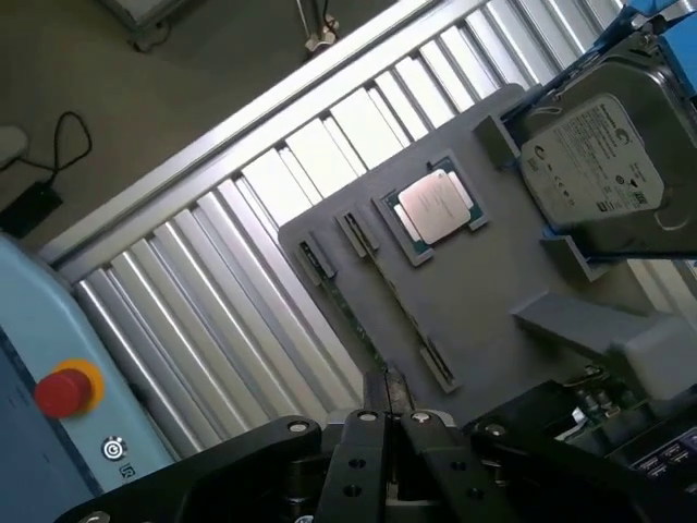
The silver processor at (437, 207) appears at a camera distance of 11.8 inches.
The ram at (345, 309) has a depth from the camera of 12.1 inches.
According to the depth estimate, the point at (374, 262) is 12.4 inches from the camera.
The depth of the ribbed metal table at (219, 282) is 13.1 inches.
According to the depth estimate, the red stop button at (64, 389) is 10.7 inches from the camera.
